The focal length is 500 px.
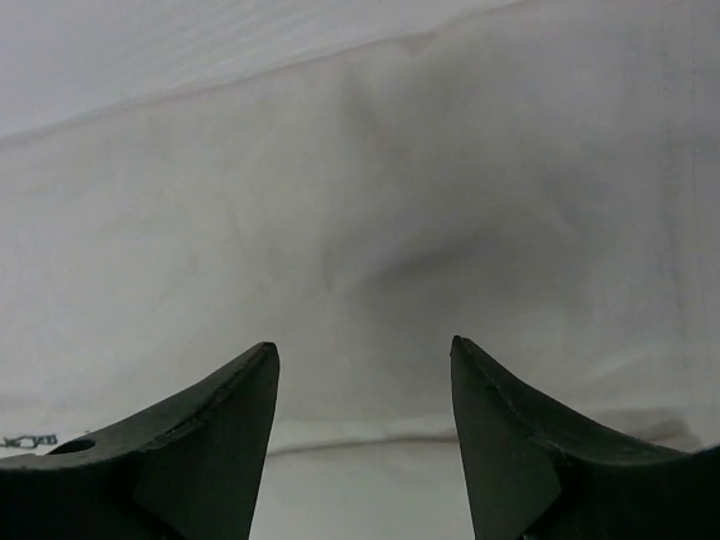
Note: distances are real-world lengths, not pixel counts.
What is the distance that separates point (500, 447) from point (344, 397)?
0.113m

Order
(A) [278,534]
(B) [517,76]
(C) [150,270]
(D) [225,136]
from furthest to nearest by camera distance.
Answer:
(A) [278,534] > (C) [150,270] > (D) [225,136] > (B) [517,76]

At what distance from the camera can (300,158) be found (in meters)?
0.165

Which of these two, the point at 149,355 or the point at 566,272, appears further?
the point at 149,355

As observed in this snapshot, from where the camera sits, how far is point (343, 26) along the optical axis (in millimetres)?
148

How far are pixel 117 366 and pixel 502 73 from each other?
0.191 meters

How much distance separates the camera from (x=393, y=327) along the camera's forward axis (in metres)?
0.178

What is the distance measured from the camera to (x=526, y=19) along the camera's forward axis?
0.135 meters

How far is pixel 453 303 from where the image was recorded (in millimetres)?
168

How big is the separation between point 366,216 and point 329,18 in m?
0.059

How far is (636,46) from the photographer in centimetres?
13.0

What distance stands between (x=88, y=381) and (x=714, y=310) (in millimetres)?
246

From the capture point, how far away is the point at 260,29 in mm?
154

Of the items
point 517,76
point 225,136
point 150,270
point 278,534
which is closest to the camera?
point 517,76

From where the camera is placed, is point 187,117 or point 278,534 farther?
point 278,534

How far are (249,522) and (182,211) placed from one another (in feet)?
0.363

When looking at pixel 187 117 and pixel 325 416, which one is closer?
pixel 187 117

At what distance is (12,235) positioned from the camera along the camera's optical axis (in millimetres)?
208

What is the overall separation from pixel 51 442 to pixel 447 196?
0.228 metres

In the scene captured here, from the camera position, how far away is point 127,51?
0.168 metres

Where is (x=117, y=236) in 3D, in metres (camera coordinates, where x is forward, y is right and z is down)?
(0.195, -0.092, -0.012)

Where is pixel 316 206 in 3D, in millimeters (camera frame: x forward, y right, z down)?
(169, -14, -21)

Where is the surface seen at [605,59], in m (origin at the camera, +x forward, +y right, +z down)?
(0.133, 0.066, -0.057)
